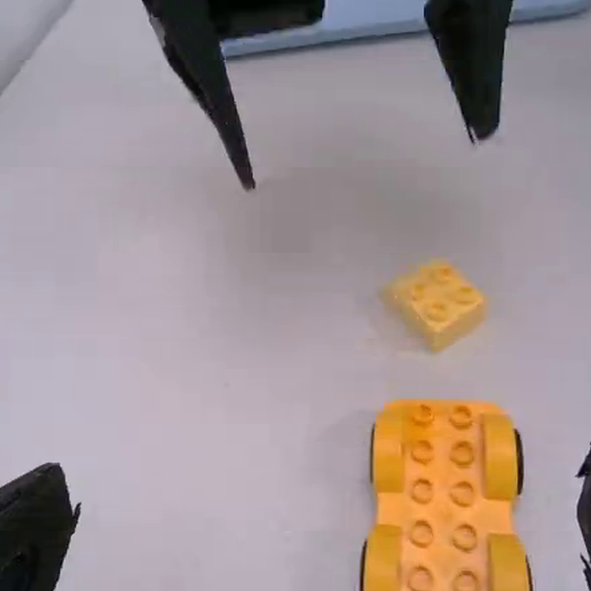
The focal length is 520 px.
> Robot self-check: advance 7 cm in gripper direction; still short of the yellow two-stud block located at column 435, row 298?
Yes
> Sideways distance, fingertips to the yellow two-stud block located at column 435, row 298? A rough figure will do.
6 cm right
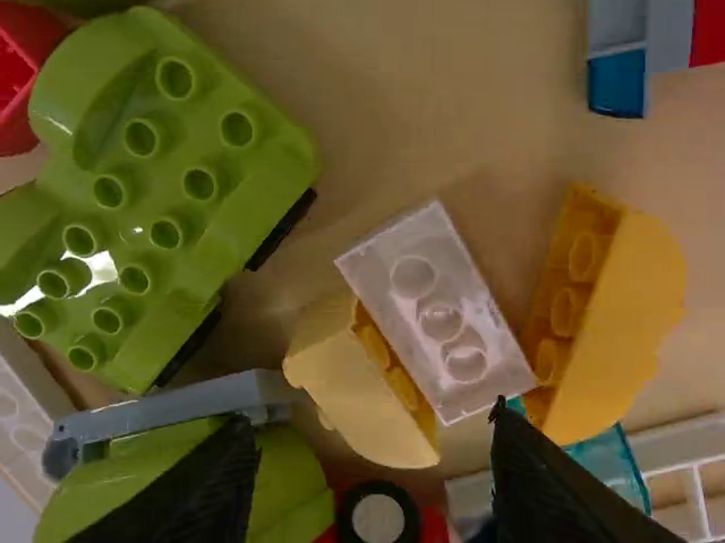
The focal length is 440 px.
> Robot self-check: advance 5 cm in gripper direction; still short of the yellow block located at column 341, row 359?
No
